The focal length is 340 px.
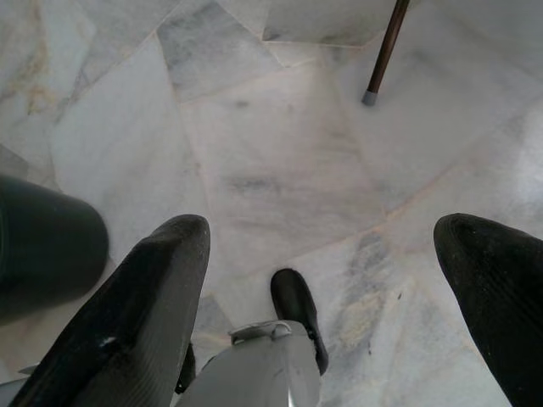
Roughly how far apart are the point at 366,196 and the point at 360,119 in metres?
0.156

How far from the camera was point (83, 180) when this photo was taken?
76.6 cm

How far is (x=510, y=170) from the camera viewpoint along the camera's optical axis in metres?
0.657

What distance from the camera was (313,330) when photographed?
580mm

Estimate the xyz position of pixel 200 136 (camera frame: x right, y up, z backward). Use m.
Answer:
(-0.147, 0.132, -0.733)

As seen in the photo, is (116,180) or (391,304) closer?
(391,304)

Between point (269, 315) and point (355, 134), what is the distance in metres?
0.395

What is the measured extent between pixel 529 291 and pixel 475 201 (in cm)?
68.6

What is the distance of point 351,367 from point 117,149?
65.3cm

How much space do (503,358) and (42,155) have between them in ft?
3.046

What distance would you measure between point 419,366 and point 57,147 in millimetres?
879

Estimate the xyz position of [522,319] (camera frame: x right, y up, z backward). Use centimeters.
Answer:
(4.9, -2.3, -6.6)

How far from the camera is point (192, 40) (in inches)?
29.79

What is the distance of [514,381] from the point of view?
71mm

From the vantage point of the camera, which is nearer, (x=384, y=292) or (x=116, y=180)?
(x=384, y=292)

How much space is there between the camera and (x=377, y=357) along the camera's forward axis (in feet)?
2.041

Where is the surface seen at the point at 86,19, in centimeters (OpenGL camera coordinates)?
(-42.7, 42.0, -80.3)

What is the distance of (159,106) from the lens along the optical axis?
0.753 meters

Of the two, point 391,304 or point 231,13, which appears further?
point 231,13

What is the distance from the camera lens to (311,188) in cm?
68.7

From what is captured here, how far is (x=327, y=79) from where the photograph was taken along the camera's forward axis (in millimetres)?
712
